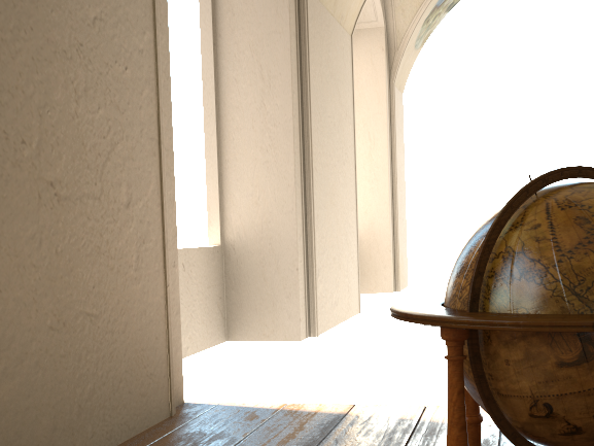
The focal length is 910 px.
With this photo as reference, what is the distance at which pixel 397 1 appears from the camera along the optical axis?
1814 cm

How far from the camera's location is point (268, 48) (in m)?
10.7

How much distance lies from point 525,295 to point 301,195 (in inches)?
319

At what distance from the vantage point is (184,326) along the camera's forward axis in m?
9.44

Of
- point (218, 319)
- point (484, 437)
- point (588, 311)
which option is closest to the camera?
point (588, 311)

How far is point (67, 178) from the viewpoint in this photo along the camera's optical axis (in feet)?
16.4

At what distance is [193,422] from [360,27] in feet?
44.3

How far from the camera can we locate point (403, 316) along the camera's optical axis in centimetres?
299

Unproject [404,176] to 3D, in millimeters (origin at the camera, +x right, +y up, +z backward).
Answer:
(2308, 989, -19936)

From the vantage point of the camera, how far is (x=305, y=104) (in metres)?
11.0

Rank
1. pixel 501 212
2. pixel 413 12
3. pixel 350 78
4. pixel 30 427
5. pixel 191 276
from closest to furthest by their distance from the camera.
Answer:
pixel 501 212 < pixel 30 427 < pixel 191 276 < pixel 350 78 < pixel 413 12

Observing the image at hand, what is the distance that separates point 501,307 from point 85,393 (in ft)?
9.80

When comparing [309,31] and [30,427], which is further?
[309,31]

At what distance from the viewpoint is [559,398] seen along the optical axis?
2.77 metres

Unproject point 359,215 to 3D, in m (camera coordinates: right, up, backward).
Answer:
(1.25, 0.14, -18.36)

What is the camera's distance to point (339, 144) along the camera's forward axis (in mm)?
12786

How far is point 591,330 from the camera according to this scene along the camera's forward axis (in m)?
2.52

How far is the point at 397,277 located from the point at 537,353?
15920 mm

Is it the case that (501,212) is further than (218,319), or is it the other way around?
(218,319)

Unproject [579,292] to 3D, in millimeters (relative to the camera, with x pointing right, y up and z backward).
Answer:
(831, -205, -2716)

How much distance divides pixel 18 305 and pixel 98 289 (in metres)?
0.89

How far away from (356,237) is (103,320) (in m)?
8.82

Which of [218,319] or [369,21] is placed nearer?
[218,319]
